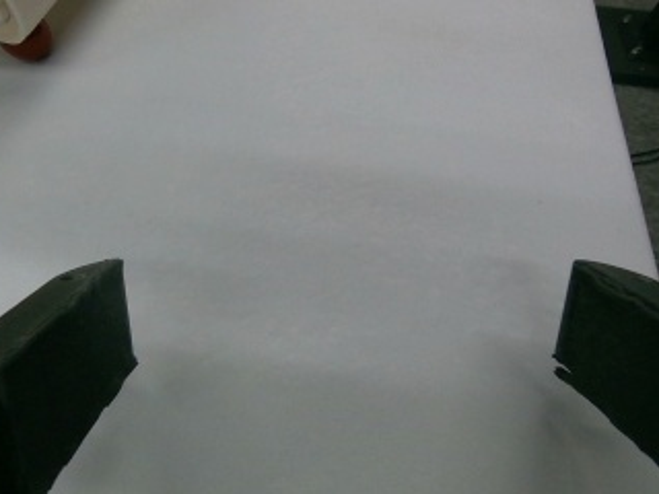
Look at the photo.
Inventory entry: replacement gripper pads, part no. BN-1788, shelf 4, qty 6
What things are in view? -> Two dark gripper fingers, a white surface, part of a pale object with a reddish-brown rounded part, a black object and a dark cable.
Calculate the distance from the surface at (342,241) to the surface at (400,206). -> It comes to 2.1 centimetres.
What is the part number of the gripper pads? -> BN-1788
Please tell me whether the surface at (180,324) or the surface at (487,147) is farther from the camera. -> The more distant is the surface at (487,147).
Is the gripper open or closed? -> It is open
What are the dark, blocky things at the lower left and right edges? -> Gripper fingers
